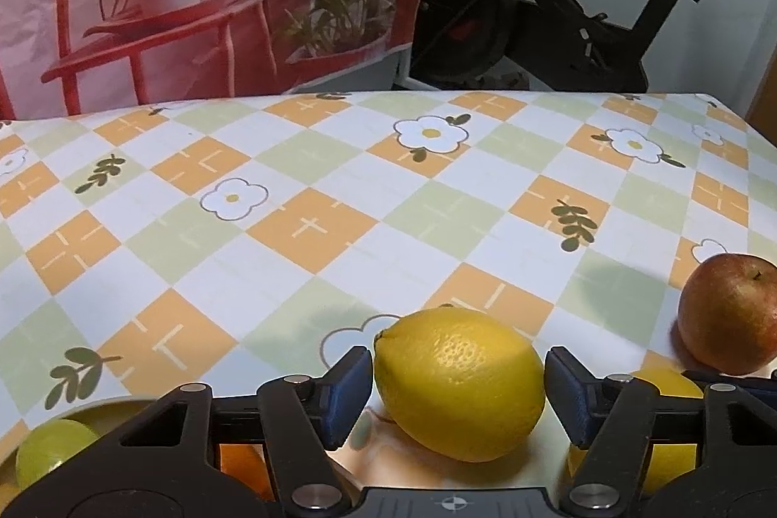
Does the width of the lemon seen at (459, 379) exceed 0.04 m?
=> Yes.
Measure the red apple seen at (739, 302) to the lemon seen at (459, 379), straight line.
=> Approximately 0.143 m.
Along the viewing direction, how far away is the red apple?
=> Approximately 0.190 m.
